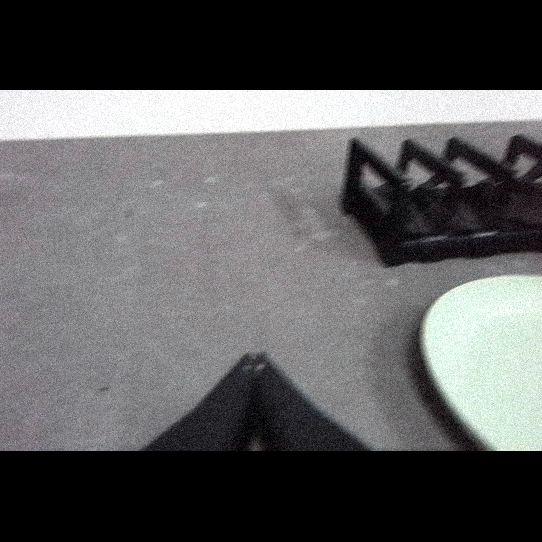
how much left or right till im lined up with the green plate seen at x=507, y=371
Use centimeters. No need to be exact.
16 right

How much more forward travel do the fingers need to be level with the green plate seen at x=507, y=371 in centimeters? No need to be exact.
13

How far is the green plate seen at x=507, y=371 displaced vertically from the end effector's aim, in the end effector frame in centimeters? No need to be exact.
8 down

